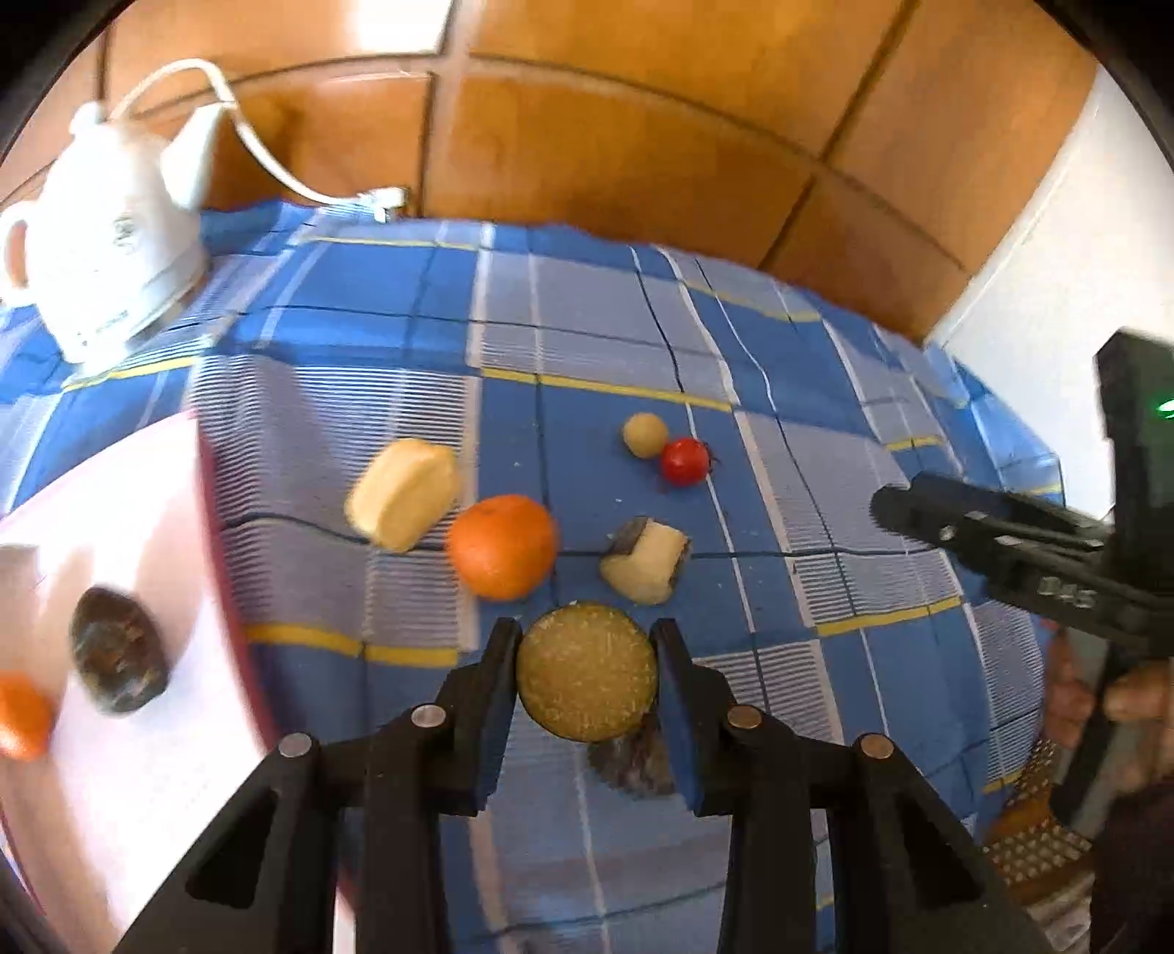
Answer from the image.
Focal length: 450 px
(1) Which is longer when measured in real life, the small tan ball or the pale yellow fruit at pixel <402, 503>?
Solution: The pale yellow fruit
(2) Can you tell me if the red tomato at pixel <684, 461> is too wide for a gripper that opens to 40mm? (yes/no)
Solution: No
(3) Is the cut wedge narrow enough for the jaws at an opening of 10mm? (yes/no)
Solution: No
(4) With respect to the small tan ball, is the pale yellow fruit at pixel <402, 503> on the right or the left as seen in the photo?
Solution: Left
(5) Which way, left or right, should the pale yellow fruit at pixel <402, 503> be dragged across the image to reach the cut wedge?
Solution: Right
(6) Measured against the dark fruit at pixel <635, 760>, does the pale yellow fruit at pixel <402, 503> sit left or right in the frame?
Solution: Left
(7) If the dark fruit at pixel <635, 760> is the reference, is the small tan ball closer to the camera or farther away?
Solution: Farther
